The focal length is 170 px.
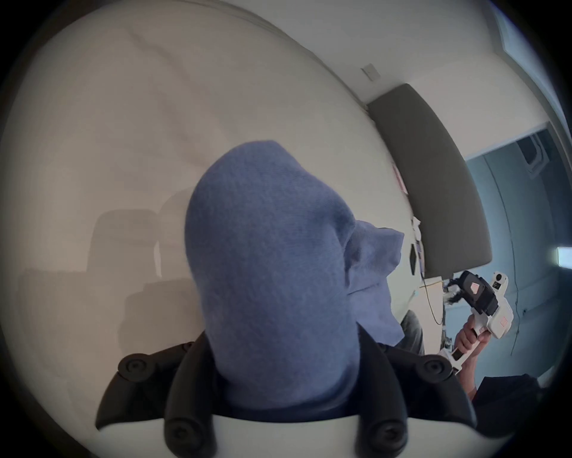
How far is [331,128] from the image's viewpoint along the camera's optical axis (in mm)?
315

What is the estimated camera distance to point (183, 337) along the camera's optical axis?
2.99 inches

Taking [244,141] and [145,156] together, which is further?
[244,141]

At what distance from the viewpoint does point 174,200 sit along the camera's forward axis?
0.310 ft

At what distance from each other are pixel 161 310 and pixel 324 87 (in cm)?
68.7

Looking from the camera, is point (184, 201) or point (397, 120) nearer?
point (184, 201)

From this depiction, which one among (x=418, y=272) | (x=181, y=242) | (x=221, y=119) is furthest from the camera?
(x=418, y=272)

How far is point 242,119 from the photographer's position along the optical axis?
152 millimetres

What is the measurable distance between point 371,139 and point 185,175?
0.770m

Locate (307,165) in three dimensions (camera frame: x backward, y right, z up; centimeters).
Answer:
(-20.4, 2.7, 8.2)

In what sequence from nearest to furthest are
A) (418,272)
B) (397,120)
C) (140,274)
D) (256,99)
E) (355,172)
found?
(140,274)
(256,99)
(355,172)
(418,272)
(397,120)

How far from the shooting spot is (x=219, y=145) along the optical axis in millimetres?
126

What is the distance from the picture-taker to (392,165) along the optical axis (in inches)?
33.43

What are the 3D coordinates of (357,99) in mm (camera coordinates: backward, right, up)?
(-1009, 572, 1039)

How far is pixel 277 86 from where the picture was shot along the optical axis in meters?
0.226

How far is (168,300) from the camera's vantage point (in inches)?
3.05

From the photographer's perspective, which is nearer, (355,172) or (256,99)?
(256,99)

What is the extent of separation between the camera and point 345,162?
0.983 ft

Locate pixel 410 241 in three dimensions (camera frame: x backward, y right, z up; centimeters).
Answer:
(-61.5, 54.9, -5.4)

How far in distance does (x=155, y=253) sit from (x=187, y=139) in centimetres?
9.0

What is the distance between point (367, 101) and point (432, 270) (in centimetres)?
145.9

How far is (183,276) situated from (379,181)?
53.4 centimetres

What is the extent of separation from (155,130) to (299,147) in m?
0.169
